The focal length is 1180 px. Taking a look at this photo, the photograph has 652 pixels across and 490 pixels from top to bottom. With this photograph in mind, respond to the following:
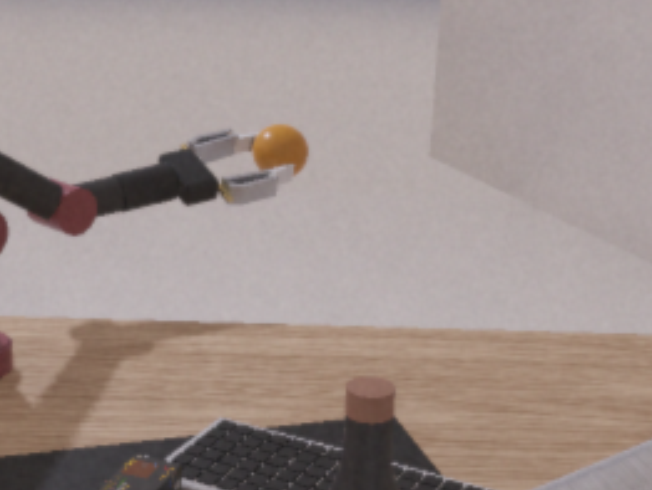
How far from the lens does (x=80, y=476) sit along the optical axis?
41.11 inches

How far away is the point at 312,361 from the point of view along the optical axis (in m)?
1.31

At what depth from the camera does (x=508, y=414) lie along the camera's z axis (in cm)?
120.1

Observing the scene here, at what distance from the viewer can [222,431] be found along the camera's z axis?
1101 millimetres

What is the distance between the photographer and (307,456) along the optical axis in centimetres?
106.1

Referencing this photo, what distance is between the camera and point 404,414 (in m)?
1.19

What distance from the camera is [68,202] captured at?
1347mm

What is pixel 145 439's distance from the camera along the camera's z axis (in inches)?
44.06
